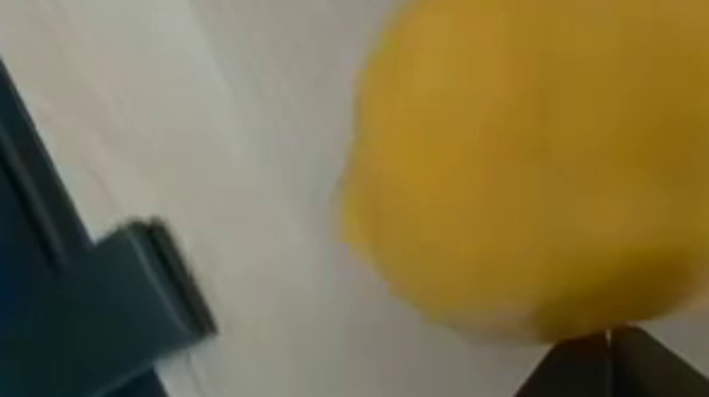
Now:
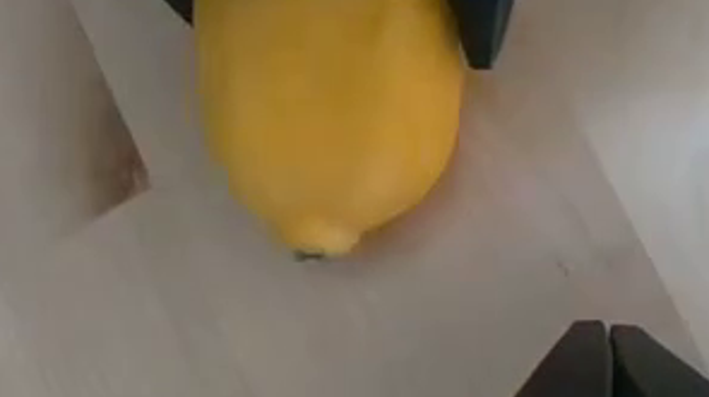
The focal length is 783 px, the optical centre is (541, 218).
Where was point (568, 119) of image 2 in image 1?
out of view
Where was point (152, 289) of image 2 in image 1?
out of view
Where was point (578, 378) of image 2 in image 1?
on the gripper
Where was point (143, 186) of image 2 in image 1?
out of view
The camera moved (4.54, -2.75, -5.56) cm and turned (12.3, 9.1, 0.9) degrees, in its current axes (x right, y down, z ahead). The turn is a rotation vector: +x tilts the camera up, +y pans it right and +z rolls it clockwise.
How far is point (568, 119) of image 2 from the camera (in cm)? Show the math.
Same point in image 1: out of view, so can't triangulate
Depth ≈ 17.0 cm
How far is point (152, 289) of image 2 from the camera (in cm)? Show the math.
Same point in image 1: out of view, so can't triangulate
Depth ≈ 18.0 cm
